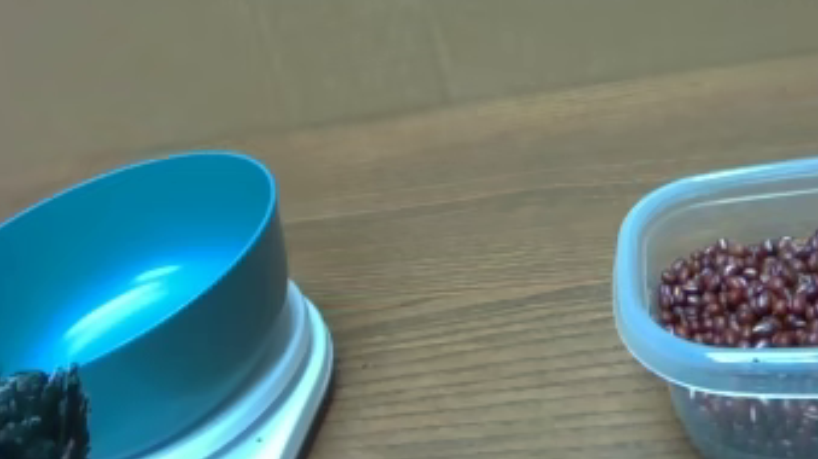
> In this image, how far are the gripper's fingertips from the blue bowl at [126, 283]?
I'd put it at 368 mm.
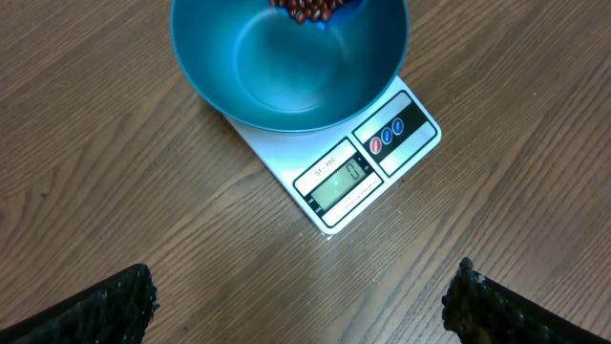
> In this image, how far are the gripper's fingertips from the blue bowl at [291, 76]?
I'd put it at 217 mm.
